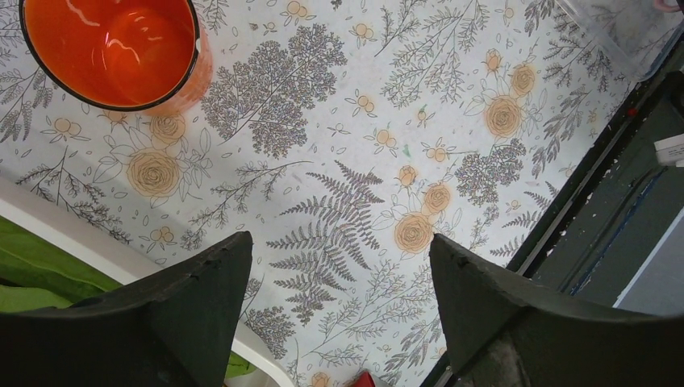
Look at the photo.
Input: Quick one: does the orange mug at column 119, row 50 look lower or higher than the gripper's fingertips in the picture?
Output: higher
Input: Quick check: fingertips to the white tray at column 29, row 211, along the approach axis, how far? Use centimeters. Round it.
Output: 4
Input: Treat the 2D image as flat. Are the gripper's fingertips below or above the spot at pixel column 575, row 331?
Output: above
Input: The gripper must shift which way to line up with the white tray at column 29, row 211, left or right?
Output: left
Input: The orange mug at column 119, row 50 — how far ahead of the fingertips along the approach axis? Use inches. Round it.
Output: 7
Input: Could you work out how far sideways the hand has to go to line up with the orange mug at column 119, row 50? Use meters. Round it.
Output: left by 0.17
